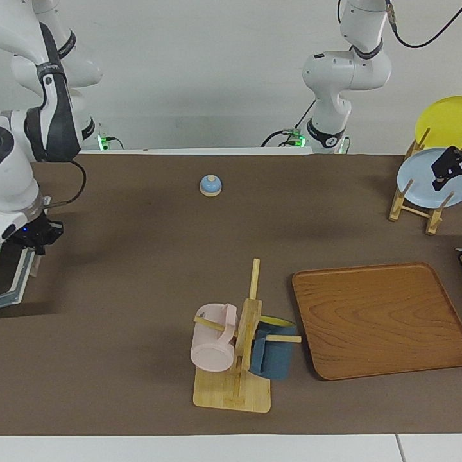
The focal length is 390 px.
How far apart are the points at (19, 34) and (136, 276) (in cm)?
56.9
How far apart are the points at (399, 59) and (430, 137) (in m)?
0.75
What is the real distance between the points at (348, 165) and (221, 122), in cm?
85.9
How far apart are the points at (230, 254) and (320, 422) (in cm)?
43.4
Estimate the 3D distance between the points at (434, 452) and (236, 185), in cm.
77.9
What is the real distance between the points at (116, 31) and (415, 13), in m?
1.16
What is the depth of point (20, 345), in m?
0.88
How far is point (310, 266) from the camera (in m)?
1.01
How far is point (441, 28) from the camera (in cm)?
157.7
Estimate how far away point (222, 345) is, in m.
0.68
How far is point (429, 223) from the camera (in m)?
1.09
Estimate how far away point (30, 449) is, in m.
0.76
